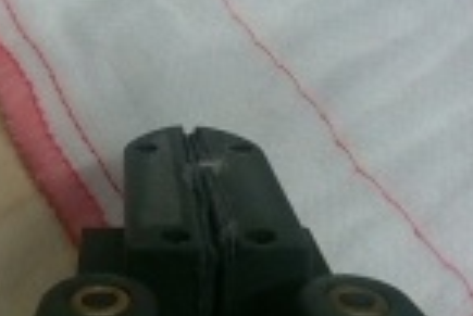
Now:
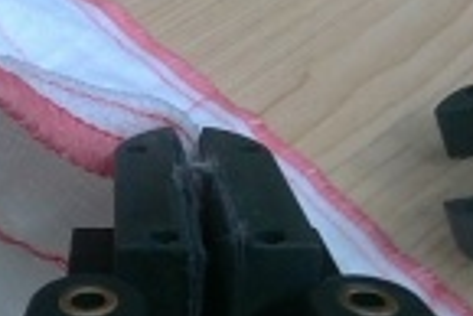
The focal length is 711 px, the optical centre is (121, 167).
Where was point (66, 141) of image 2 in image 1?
moved
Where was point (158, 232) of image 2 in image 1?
on the gripper
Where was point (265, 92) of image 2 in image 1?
out of view
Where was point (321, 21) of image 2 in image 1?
out of view
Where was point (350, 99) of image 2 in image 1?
out of view
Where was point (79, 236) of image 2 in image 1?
on the gripper
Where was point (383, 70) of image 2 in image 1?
out of view
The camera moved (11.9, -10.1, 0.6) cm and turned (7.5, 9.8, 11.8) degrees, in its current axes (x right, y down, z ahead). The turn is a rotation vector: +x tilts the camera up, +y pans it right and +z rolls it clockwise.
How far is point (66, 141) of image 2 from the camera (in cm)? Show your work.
Same point in image 1: it moved, so can't triangulate
Estimated depth ≈ 11.8 cm
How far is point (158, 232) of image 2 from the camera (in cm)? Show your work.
Same point in image 1: it moves with the camera, so can't triangulate
Estimated depth ≈ 8.2 cm
